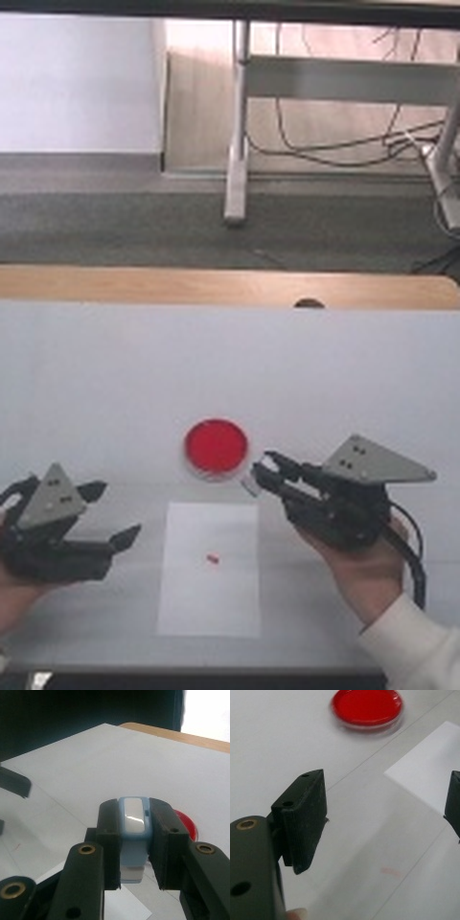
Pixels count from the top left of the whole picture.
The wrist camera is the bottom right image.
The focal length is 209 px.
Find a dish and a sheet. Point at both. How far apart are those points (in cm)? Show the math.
Dish: pixel (368, 707), depth ~ 22.1 cm
Sheet: pixel (443, 761), depth ~ 19.7 cm
Gap in the image plane ~ 9.5 cm
Depth gap = 22.1 - 19.7 = 2.4 cm
Distance = sqrt(gap in the image plane**2 + depth gap**2) = sqrt(9.5**2 + 2.4**2) = 9.8 cm
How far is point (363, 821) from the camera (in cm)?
16.1
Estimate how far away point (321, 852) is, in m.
0.15
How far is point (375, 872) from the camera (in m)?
0.14
